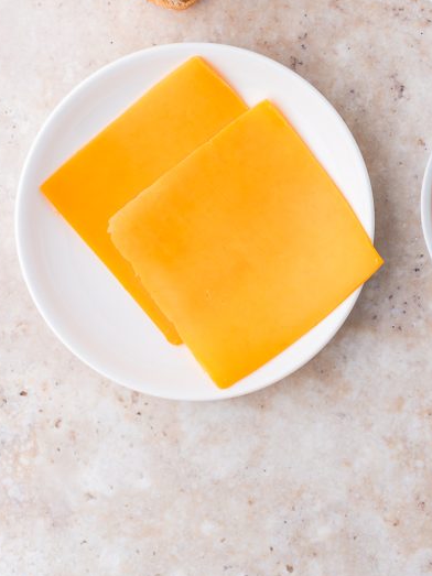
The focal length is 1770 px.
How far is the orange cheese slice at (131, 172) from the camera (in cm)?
75.9
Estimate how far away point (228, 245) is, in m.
0.751
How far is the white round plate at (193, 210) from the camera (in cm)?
75.9
